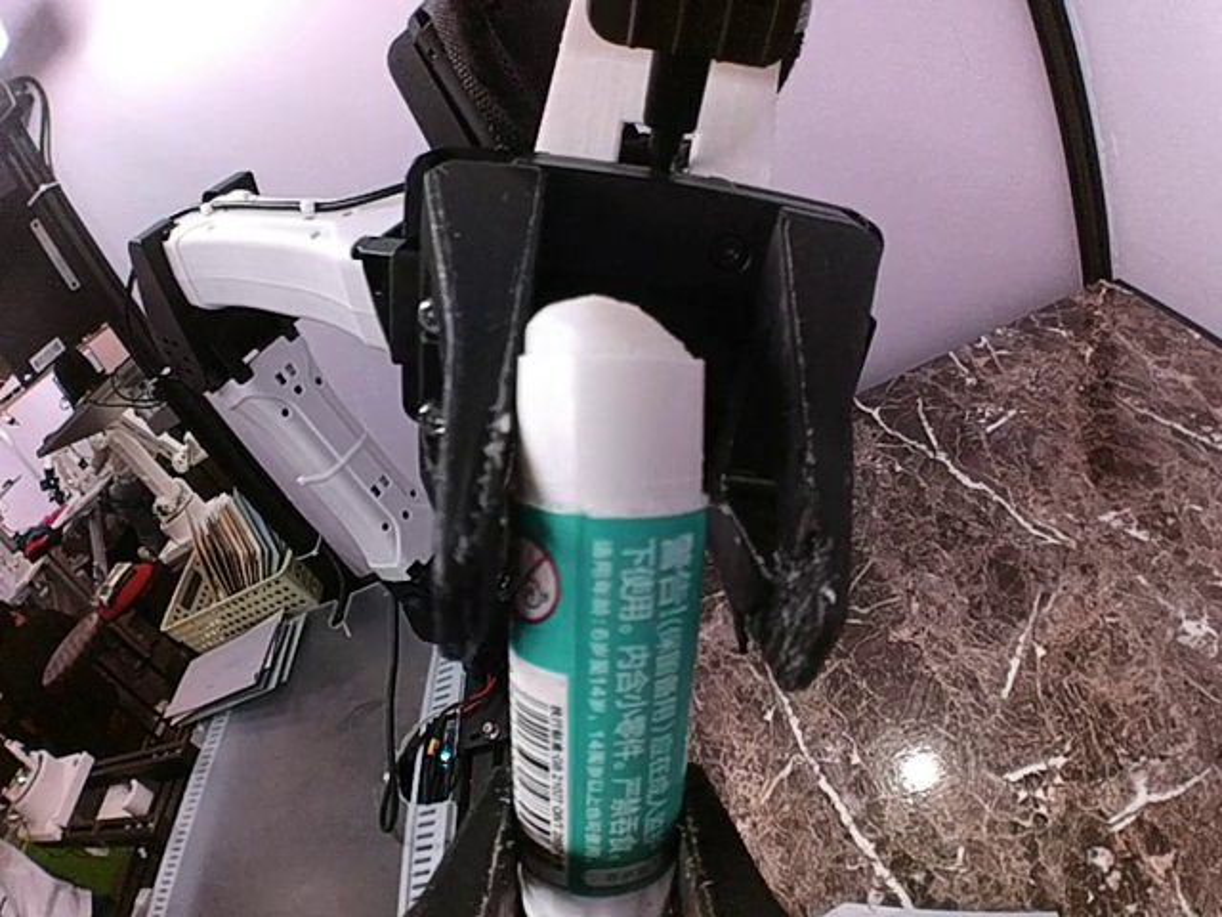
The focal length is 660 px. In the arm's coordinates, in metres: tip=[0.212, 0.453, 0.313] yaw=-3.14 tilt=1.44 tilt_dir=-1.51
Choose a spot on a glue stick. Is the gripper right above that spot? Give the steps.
Glue stick: at (608, 514)
Where the gripper would land: (595, 792)
Offset right in the picture ≈ 0.024 m
Offset up in the picture ≈ 0.002 m
Picture right, in the arm's axes = (cos(yaw), sin(yaw)) = (cos(-3.14), sin(-3.14)) = (-1.000, -0.002)
Picture up, in the arm's axes = (-sin(yaw), cos(yaw)) = (0.002, -1.000)
Move = offset right * picture right + offset up * picture up = 0.024 * (-1.000, -0.002) + 0.002 * (0.002, -1.000) = (-0.024, -0.002) m
Target = tip + move = (0.212, 0.453) + (-0.024, -0.002) = (0.188, 0.451) m
Length of the move = sqrt((-0.024)^2 + (-0.002)^2) = 0.024 m
Lined up (within 0.02 m)? 0.024 >= 0.02, so no
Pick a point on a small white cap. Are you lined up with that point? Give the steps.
Small white cap: at (608, 386)
Where the gripper would land: (595, 792)
Offset right in the picture ≈ 0.028 m
Offset up in the picture ≈ 0.008 m
Picture right, in the arm's axes = (cos(yaw), sin(yaw)) = (cos(-3.14), sin(-3.14)) = (-1.000, -0.002)
Picture up, in the arm's axes = (-sin(yaw), cos(yaw)) = (0.002, -1.000)
Move = offset right * picture right + offset up * picture up = 0.028 * (-1.000, -0.002) + 0.008 * (0.002, -1.000) = (-0.028, -0.008) m
Target = tip + move = (0.212, 0.453) + (-0.028, -0.008) = (0.184, 0.445) m
Length of the move = sqrt((-0.028)^2 + (-0.008)^2) = 0.029 m
Lined up (within 0.02 m)? 0.029 >= 0.02, so no
